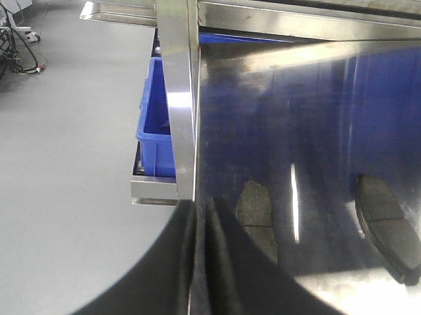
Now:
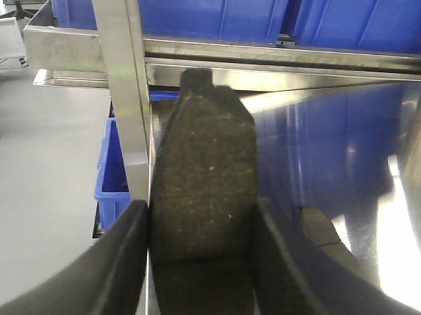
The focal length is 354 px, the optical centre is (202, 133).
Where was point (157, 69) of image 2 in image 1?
[210, 9]
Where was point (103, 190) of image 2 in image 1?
[145, 130]
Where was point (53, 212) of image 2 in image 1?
[95, 145]
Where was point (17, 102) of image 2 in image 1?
[62, 33]
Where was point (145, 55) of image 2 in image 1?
out of view
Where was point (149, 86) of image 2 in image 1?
[200, 27]
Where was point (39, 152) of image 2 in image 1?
[83, 85]
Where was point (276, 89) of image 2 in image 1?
[341, 39]
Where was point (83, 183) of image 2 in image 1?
[124, 120]
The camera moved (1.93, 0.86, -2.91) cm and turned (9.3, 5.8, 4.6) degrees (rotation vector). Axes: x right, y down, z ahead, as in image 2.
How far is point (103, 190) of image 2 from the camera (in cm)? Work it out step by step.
Match in image 1: (145, 130)
Lens distortion: small
Corrected for the turn = (145, 130) rotated by (-9.3, -5.8, -4.6) degrees = (109, 195)
Parallax in x = 109 − 103 = 6 px, too small to triangulate
Depth by eye ≈ 84.1 cm
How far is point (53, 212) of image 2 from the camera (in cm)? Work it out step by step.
Match in image 1: (95, 145)
Lens distortion: small
Corrected for the turn = (95, 145) rotated by (-9.3, -5.8, -4.6) degrees = (55, 216)
Parallax in y = 216 − 212 = 4 px, too small to triangulate
Depth by eye ≈ 141.0 cm
